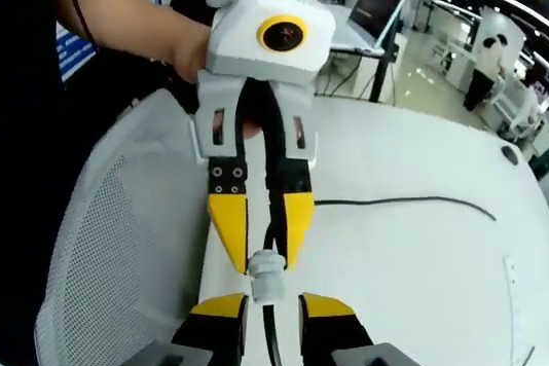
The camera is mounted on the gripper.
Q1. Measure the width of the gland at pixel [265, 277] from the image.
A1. About 1.8 centimeters.

